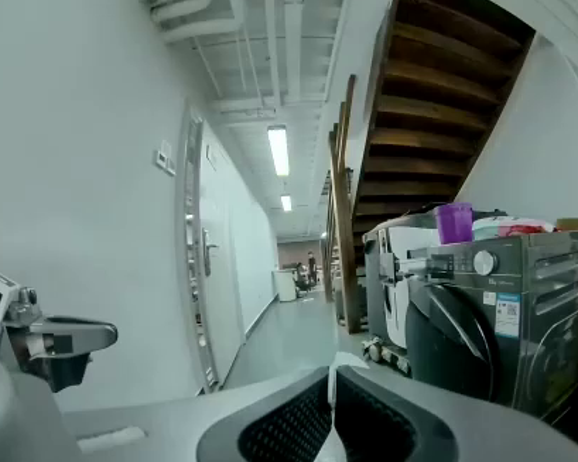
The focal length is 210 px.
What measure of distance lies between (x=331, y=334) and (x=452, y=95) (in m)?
2.624

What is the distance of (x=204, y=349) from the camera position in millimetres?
1329

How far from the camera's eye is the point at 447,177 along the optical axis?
1885 mm

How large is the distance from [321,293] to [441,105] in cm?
331.2

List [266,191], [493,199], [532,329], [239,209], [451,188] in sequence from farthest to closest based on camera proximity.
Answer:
[266,191] > [239,209] > [451,188] > [493,199] > [532,329]

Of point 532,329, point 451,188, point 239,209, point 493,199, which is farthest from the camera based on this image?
point 239,209

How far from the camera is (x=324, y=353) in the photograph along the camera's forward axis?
1669mm

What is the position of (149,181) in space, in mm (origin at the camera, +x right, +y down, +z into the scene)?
(-761, -279, 1114)

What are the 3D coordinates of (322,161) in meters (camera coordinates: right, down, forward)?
(0.510, -1.112, 3.358)

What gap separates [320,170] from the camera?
3614 millimetres

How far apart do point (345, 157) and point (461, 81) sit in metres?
1.381

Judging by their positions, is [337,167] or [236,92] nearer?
[236,92]

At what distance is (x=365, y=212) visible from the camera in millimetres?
2227

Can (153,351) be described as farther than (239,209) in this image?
No

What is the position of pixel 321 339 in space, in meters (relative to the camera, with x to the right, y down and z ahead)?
(0.309, 1.143, 2.041)

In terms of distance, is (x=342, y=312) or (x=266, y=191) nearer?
(x=342, y=312)

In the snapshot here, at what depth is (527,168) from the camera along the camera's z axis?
1075 millimetres

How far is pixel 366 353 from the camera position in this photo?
4.720 ft

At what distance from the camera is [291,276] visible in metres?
3.845

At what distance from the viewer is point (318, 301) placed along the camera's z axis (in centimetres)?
376.3

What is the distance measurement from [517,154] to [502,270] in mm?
1794

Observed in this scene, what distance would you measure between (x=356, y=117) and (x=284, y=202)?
224.5 cm

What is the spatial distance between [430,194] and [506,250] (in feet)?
6.660
